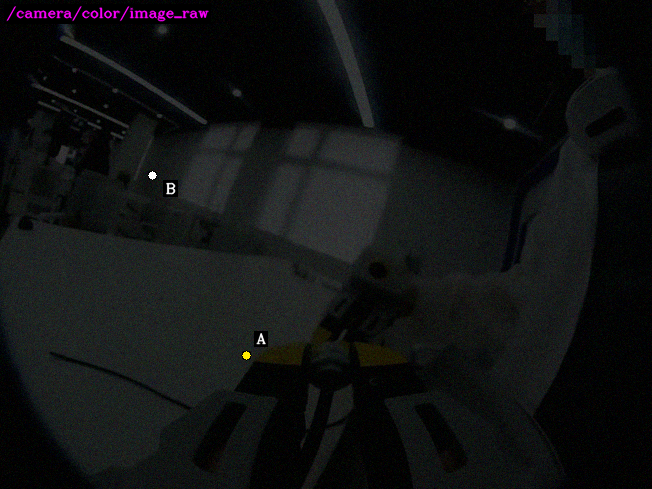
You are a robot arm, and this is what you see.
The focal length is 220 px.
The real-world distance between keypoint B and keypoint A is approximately 5.61 m.
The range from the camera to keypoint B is 3.73 m.
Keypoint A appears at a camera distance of 0.43 m.
